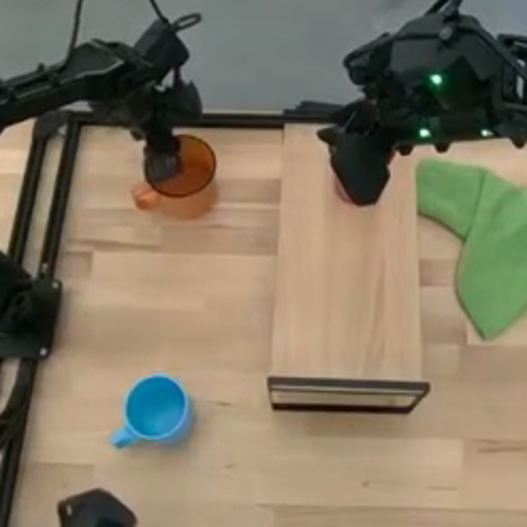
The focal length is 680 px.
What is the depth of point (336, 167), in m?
0.62
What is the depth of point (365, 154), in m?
0.62
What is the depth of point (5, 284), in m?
0.91
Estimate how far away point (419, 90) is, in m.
0.63
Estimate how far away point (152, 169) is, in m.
0.99
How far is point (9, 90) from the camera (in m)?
0.75
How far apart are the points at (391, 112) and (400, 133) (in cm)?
2.6
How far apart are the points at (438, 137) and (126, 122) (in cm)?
51.0
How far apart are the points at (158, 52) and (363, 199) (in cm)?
43.1
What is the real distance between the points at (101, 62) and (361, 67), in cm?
38.3
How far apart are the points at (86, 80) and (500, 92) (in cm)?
50.6
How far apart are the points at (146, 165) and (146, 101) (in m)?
0.10
